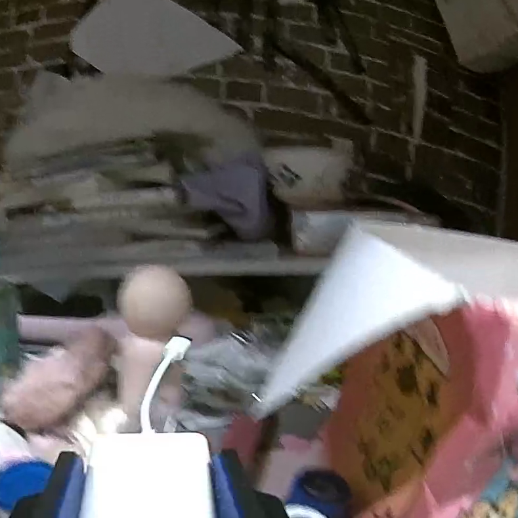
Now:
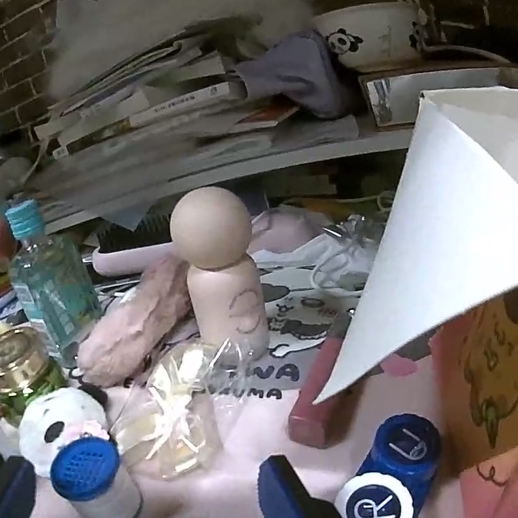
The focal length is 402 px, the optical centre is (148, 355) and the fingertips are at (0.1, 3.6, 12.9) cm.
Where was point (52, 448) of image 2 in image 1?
out of view
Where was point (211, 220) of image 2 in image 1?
[162, 289]
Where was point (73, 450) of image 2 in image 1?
[10, 473]
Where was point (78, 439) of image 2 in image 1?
[15, 464]
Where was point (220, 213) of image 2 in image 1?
[170, 285]
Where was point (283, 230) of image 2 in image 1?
[195, 328]
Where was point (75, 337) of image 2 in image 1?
out of view
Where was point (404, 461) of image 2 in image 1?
[318, 499]
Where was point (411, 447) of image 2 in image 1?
[323, 489]
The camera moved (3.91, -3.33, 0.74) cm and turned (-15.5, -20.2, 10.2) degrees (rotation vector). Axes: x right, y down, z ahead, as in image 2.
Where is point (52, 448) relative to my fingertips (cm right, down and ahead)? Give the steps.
In image 1: out of view, so can't triangulate
Estimated depth ≈ 17.9 cm
Right of the camera ≈ -4.4 cm
Down from the camera ≈ 4.3 cm
From the fingertips = (right, down, depth) − fingertips = (-4.4, 4.3, 17.9) − (0.1, 3.6, 12.9) = (-4.5, 0.7, 5.0) cm
Is that point where the fingertips would close? no
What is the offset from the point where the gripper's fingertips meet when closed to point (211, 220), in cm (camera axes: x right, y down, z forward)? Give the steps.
In image 1: (162, 289)
Lens distortion: small
With the camera's turn undone = (162, 289) rotated by (15.5, 20.2, -10.2) degrees = (295, 142)
Disparity in x = 295 − 211 = 84 px
Pixels from centre = 295 − 148 = 147 px
Depth = (focal length × move right − pixels from centre × move ahead) ÷ disparity = (402 × 3.91 − 147 × 0.74) ÷ 84 = (1571.82 − 108.78) ÷ 84 = 1463.04 ÷ 84 = 17.4 cm
Right of the camera ≈ 2.8 cm
Down from the camera ≈ -6.2 cm
From the fingertips = (right, down, depth) − fingertips = (2.8, -6.2, 17.4) − (0.1, 3.6, 12.9) = (2.7, -9.8, 4.5) cm
Is that point where the fingertips would close? no
